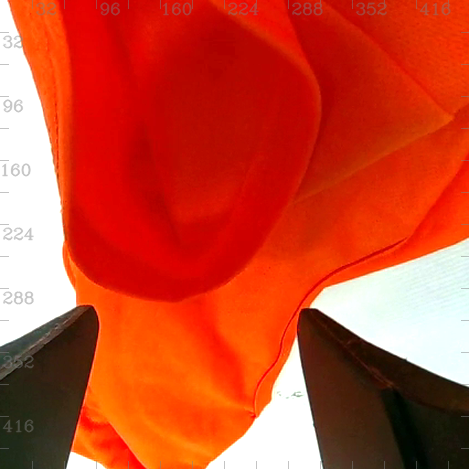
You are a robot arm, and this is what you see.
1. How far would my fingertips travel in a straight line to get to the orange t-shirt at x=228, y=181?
roughly 0.047 m
